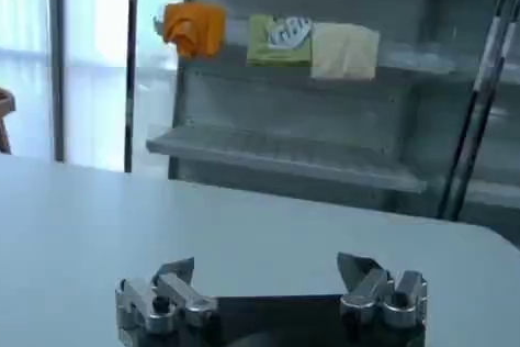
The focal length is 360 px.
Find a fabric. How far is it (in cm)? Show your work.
Pixel: (345, 43)
Edge pixels: (313, 50), (378, 53)
Span in the image = √((378 − 313)² + (53 − 50)²) = 65 px
Actual span ≈ 18.9 cm
Depth = focal length × actual span ÷ span in the image = 360 × 18.9 ÷ 65 = 104.7 cm
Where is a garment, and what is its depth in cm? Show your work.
Pixel: (193, 20)
Edge pixels: (164, 30), (224, 30)
Span in the image = 224 − 164 = 60 px
Actual span ≈ 18.4 cm
Depth = focal length × actual span ÷ span in the image = 360 × 18.4 ÷ 60 = 110.4 cm
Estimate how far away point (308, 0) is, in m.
1.398
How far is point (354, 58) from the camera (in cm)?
106.2
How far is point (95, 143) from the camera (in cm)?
187.8
